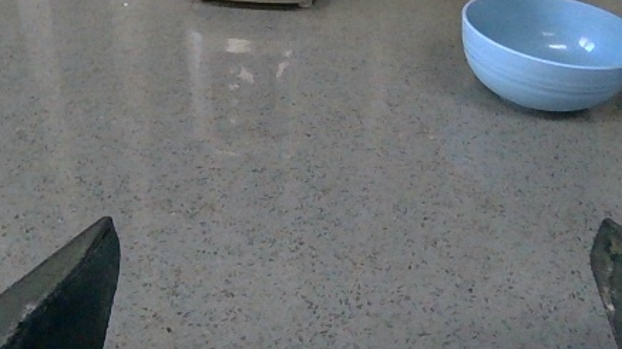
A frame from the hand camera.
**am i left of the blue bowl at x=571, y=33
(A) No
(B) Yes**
B

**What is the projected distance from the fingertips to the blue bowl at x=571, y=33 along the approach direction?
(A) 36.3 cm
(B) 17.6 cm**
A

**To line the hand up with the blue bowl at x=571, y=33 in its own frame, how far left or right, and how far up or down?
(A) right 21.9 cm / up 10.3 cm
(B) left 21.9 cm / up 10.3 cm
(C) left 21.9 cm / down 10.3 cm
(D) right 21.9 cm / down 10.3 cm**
D

